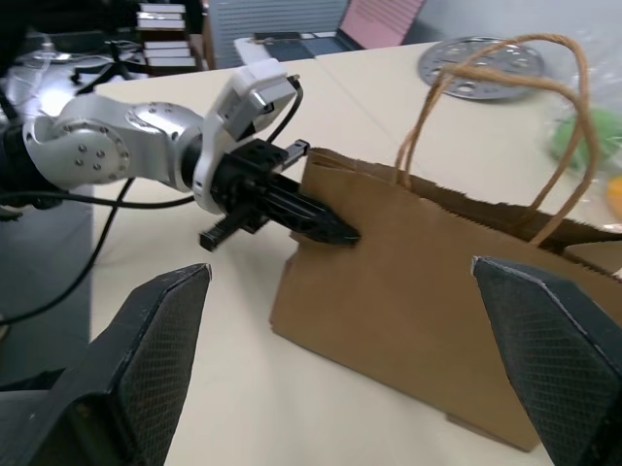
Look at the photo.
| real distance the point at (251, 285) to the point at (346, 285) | 0.127 m |
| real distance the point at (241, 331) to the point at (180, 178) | 0.147 m |
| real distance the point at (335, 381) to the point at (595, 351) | 0.282 m |
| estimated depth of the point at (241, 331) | 0.346 m |
